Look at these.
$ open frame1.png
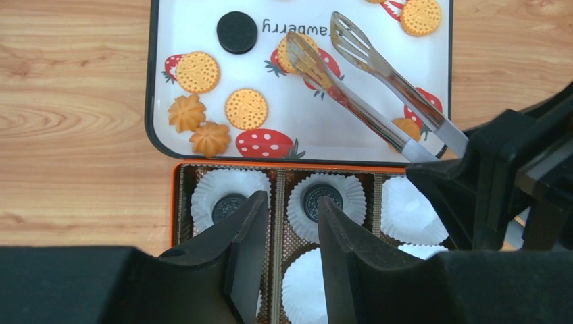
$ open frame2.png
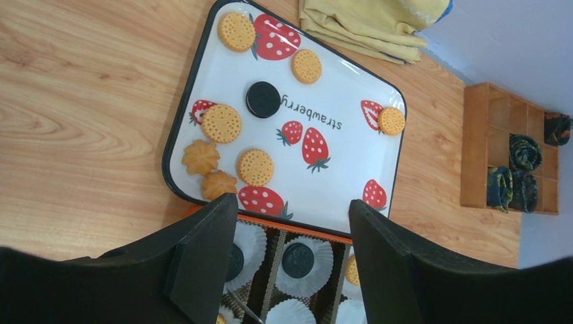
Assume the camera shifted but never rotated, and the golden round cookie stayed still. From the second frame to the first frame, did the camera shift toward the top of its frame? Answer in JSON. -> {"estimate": "no"}
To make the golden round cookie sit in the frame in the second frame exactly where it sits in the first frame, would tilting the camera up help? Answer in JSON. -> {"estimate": "no"}
